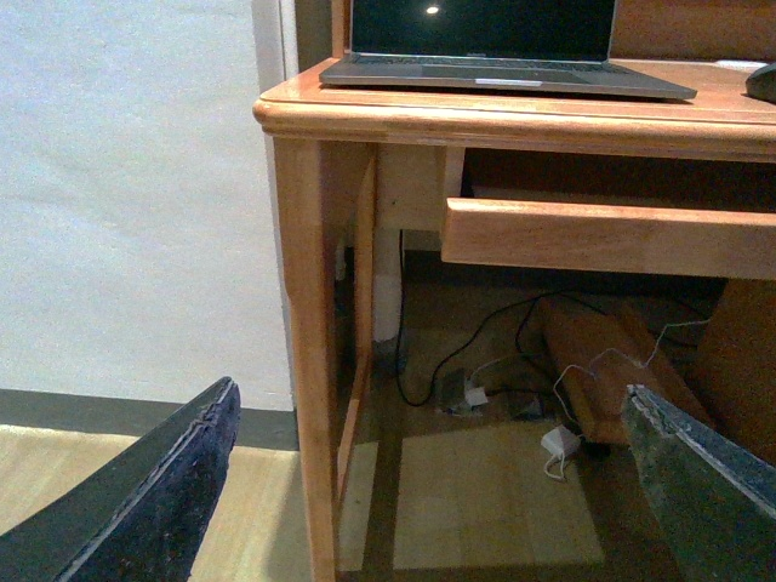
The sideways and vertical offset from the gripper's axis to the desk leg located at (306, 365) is 0.088 meters left and 0.225 meters down.
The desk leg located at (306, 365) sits 0.386 meters from the gripper's fingertips.
